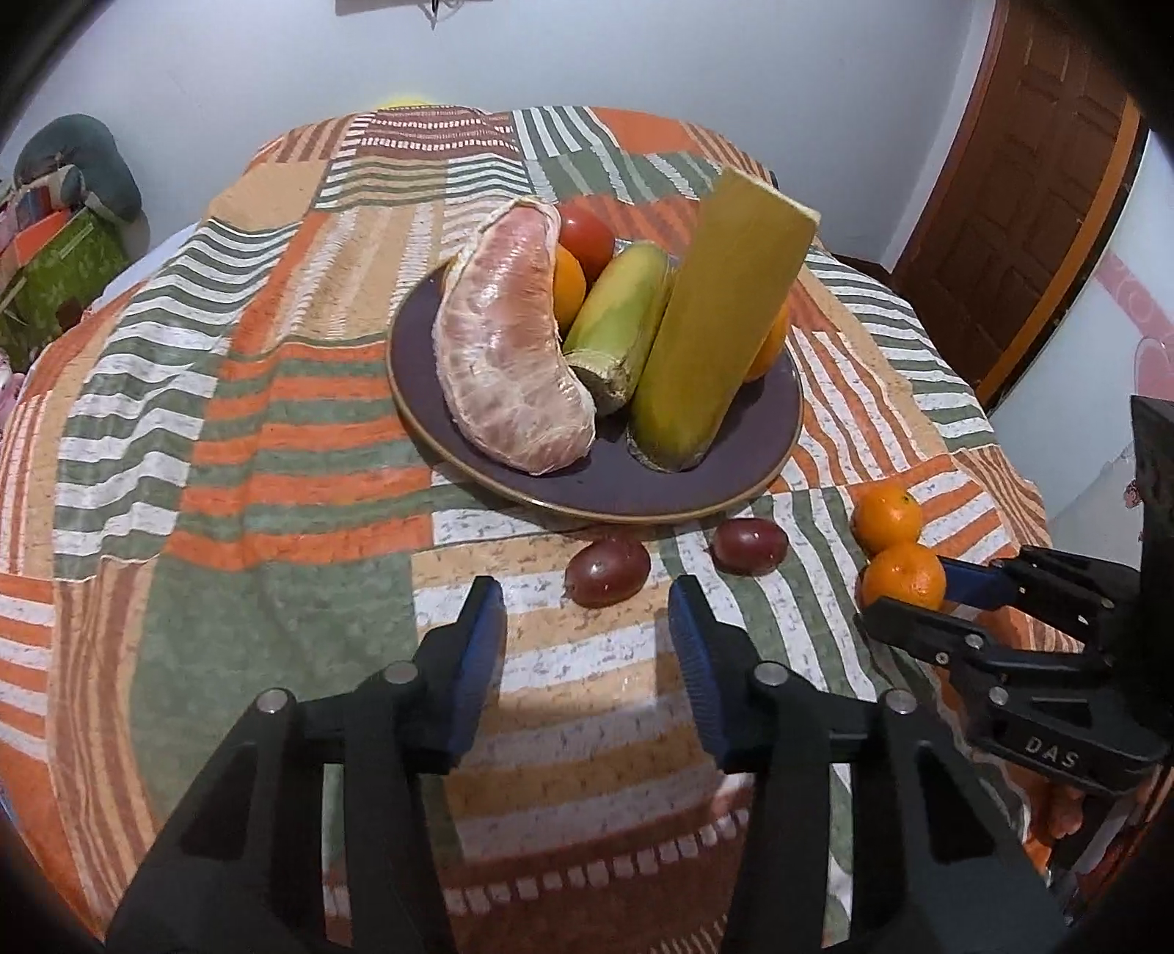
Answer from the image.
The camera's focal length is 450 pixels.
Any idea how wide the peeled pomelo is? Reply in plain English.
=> To grasp the peeled pomelo, the gripper must open about 4.4 cm.
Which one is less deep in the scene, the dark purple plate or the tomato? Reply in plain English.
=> Between the dark purple plate and the tomato, the one that comes first in depth is the dark purple plate.
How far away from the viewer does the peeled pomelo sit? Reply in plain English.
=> Looking through the camera, the peeled pomelo is about 14.6 cm away.
